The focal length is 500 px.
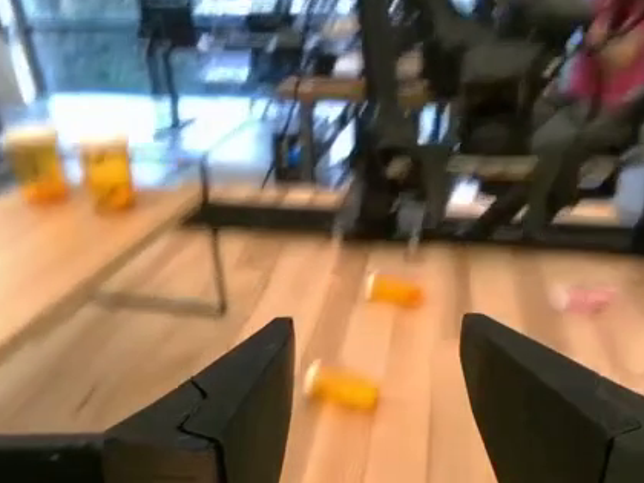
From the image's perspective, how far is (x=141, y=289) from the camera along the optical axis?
0.61m

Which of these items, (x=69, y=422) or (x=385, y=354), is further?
(x=385, y=354)

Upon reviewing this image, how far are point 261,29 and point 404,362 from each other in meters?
4.02

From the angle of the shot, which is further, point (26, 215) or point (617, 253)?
point (617, 253)

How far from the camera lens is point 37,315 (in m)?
0.30

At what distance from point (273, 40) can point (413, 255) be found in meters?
3.76

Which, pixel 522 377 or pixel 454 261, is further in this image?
pixel 454 261

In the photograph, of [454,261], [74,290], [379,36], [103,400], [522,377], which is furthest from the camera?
[454,261]

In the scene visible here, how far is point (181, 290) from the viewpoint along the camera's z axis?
2.000 ft

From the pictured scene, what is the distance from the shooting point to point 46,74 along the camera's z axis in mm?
4603

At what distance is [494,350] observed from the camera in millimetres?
86

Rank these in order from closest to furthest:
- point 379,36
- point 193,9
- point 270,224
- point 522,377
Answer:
point 522,377 → point 379,36 → point 270,224 → point 193,9

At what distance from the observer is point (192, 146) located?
3804 millimetres

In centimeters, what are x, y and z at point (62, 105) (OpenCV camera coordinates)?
(-242.7, -127.3, 467.2)

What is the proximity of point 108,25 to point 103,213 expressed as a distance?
4.62 meters

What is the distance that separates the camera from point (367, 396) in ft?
1.37

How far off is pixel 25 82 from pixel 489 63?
5247 millimetres

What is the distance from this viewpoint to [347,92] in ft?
6.48

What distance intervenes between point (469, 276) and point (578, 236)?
185mm

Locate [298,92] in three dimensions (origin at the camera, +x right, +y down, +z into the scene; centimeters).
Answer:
(-9.5, -59.4, 200.0)

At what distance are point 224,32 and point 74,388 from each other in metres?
4.11

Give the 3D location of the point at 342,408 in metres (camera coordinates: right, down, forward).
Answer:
(0.018, 0.145, 0.428)

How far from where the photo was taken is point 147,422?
6.1cm
